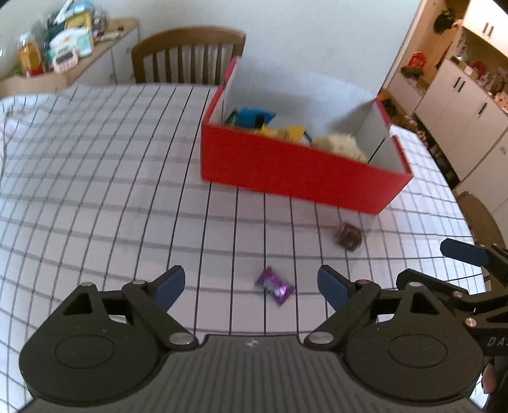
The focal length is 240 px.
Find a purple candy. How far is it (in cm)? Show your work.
Position in the image: (269, 280)
Opposite edges: (261, 273), (288, 297)
Span in pixels = sqrt((288 - 261)**2 + (297 - 273)**2) = 36 px
Physical span ~ 4.2 cm
Depth = focal length * physical span / span in pixels = 240 * 4.2 / 36 = 28.0 cm
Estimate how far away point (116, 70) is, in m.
0.661
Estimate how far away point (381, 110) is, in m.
0.352
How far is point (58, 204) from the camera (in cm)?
27.0
